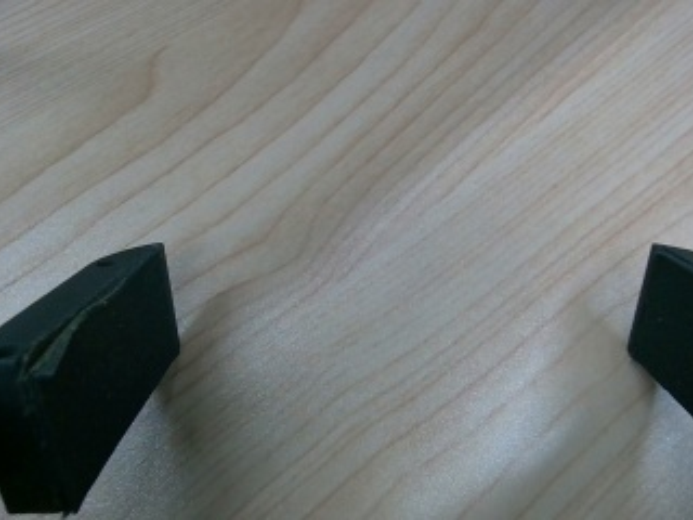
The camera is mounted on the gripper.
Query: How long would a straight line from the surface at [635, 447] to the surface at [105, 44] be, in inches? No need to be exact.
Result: 7
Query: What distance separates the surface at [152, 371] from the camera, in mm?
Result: 82
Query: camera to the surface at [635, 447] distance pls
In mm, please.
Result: 95
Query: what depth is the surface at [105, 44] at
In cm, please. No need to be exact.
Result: 15
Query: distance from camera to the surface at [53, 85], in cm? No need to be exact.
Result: 14
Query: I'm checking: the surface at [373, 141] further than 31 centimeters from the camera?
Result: No
